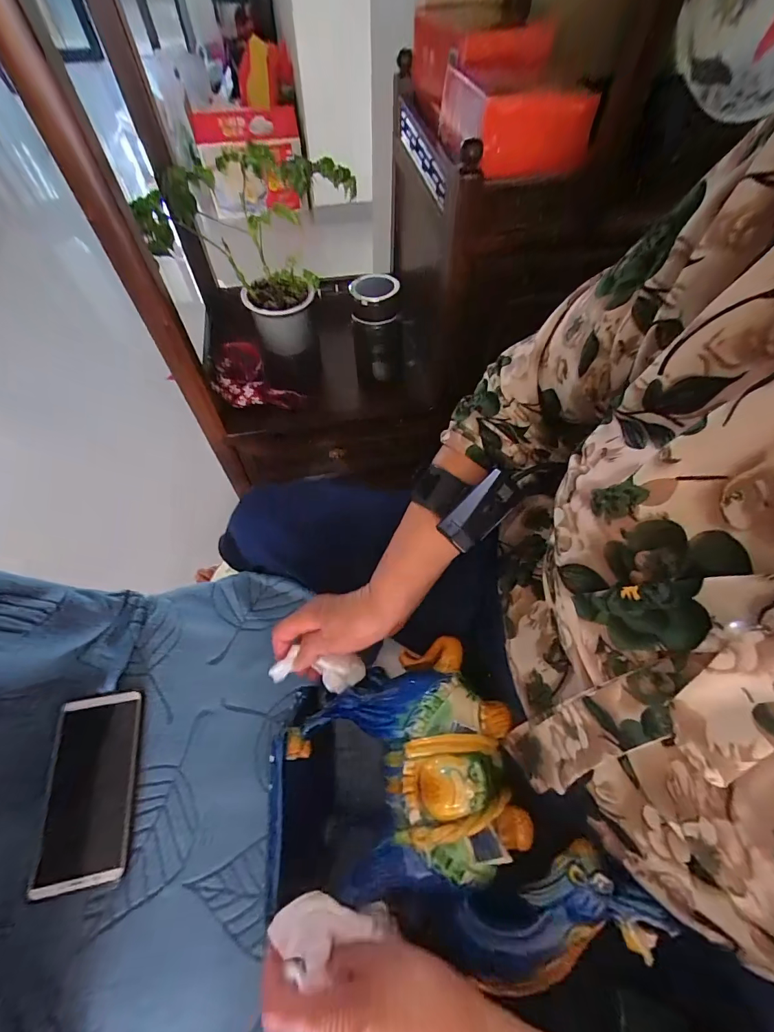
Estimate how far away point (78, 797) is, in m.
0.378
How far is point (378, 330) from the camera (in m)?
0.642
